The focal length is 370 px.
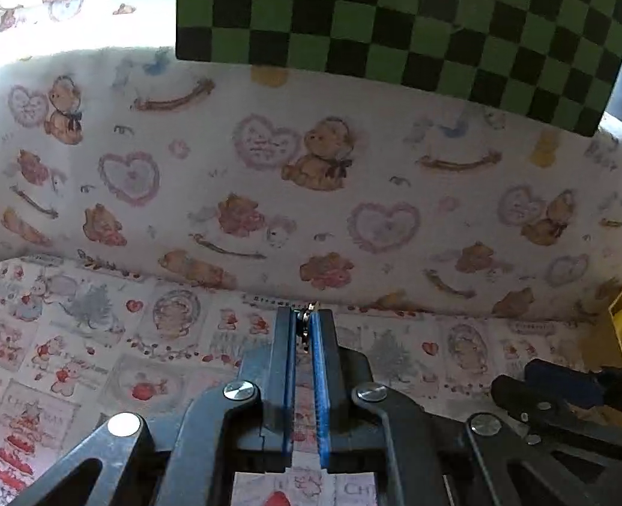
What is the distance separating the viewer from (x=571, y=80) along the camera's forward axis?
0.10 m

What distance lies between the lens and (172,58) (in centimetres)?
12.9

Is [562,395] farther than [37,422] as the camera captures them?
Yes

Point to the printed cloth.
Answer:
(17, 364)

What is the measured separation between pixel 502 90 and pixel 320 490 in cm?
17.6

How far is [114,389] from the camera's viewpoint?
6.08 inches

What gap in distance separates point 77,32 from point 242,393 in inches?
8.09

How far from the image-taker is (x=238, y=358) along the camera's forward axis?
0.18 metres

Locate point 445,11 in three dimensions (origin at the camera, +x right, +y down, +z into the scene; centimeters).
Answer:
(4.4, -7.6, 9.4)

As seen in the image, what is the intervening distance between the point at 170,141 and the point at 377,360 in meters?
0.15

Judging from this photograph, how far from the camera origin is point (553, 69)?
10.3 centimetres

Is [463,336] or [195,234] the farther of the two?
[463,336]

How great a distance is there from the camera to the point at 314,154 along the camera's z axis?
6.18 inches

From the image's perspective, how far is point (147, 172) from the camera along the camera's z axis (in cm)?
16.4

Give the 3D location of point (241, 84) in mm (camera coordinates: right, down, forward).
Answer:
(-28, -68, 136)

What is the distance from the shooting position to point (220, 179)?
0.17 metres

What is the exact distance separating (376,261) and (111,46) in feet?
0.56

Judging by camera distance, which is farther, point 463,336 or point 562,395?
point 463,336
